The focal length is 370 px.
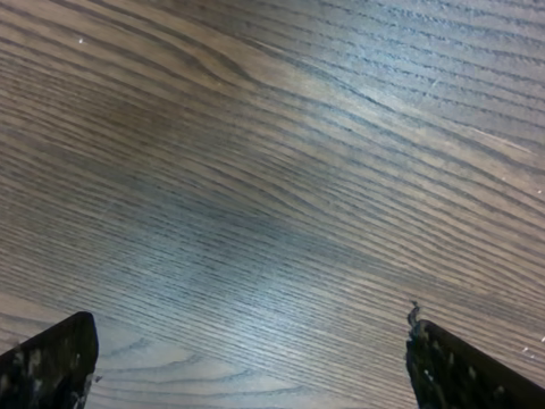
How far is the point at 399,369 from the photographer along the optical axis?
0.210 meters

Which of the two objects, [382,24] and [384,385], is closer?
[382,24]

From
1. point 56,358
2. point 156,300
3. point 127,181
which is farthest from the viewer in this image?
point 156,300

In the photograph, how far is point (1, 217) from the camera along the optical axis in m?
0.176

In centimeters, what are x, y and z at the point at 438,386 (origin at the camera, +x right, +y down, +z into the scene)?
(3.7, 4.1, 8.3)

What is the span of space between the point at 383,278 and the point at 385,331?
3.3 centimetres

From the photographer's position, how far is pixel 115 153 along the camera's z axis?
166 mm

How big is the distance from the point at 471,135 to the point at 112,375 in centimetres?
22.8

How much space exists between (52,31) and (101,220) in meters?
0.086

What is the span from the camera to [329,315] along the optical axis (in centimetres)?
19.8

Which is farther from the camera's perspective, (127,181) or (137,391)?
(137,391)

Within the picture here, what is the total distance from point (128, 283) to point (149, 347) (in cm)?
4.2

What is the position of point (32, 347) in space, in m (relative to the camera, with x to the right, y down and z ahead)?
(-0.047, 0.028, 0.070)

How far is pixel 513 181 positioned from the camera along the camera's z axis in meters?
0.173

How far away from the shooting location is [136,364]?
0.682ft

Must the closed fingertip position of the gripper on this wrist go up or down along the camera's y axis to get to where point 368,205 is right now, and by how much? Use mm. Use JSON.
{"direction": "up", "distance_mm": 34}

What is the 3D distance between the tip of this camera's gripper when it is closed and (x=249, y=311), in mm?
104

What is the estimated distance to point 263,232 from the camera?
0.592 feet

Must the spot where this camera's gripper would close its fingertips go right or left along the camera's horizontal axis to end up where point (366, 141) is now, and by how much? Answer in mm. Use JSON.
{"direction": "right", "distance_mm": 46}

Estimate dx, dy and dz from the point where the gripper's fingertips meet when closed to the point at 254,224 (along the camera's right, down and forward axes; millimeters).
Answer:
(-4, -24, 84)

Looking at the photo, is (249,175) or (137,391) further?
(137,391)

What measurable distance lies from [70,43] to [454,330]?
0.233 m

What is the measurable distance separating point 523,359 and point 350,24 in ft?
0.659

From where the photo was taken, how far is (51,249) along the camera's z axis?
7.19 inches

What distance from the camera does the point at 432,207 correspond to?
0.582 feet

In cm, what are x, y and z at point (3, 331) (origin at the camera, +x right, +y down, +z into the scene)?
(-15.1, 7.1, 20.0)

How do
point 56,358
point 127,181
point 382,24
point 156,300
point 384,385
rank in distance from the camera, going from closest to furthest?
point 56,358, point 382,24, point 127,181, point 156,300, point 384,385
